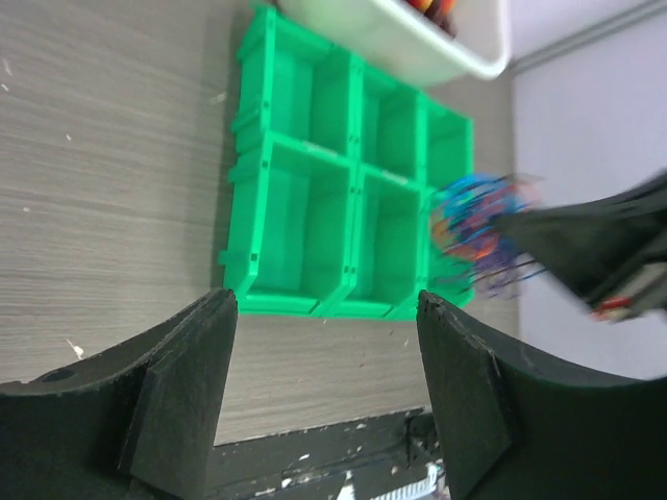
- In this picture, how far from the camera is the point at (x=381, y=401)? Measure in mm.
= 572
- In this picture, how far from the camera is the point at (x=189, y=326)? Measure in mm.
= 108
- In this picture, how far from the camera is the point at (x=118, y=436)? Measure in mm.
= 68
